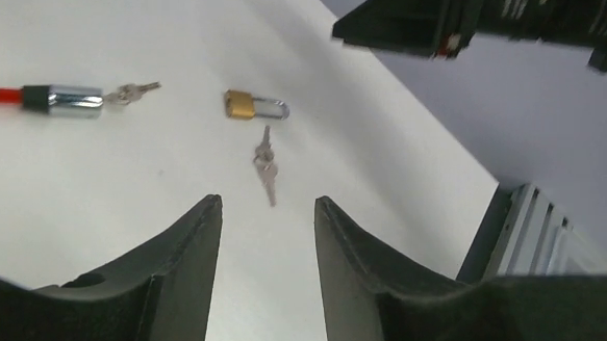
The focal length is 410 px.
Left or right: where is the small brass padlock relative to the jaws?
[A] left [B] right
Answer: [A] left
How far ahead of the fingertips is the small brass padlock, measured along the gripper's pointing direction?
[A] 14.0 centimeters [B] 22.7 centimeters
Answer: [B] 22.7 centimeters
